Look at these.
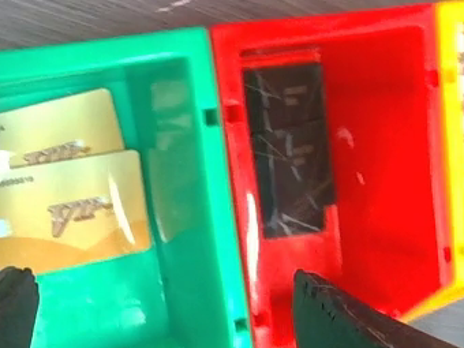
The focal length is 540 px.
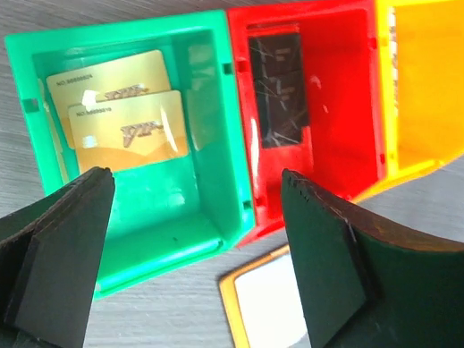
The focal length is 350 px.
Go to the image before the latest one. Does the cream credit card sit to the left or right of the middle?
left
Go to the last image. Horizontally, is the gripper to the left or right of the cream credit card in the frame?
right
